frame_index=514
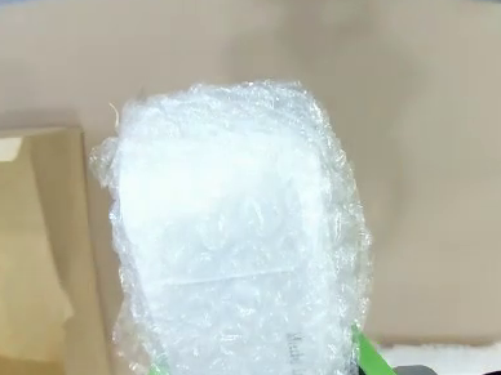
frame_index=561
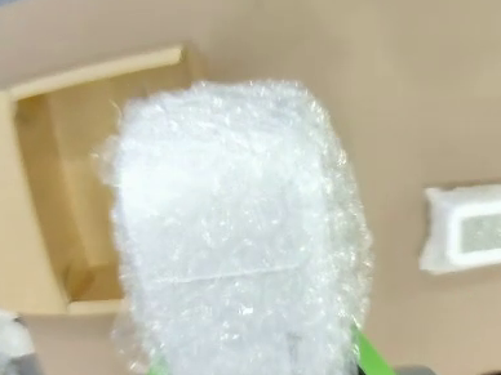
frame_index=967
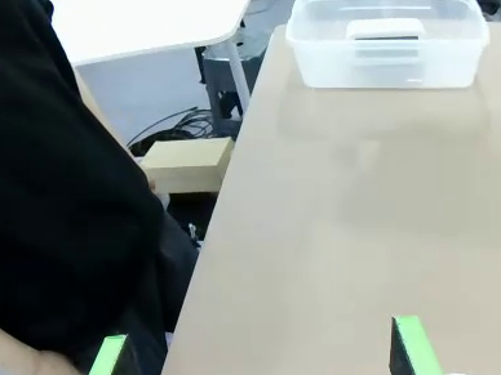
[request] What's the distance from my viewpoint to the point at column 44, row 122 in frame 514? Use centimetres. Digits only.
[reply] 35.9
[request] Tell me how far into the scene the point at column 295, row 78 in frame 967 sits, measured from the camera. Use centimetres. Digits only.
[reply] 82.0
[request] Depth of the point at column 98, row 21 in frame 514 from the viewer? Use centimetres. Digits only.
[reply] 34.0
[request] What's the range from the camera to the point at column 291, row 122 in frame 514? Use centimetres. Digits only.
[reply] 10.2
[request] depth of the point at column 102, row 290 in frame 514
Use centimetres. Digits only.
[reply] 38.8
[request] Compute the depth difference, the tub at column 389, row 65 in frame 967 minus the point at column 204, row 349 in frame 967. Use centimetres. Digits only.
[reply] 21.0
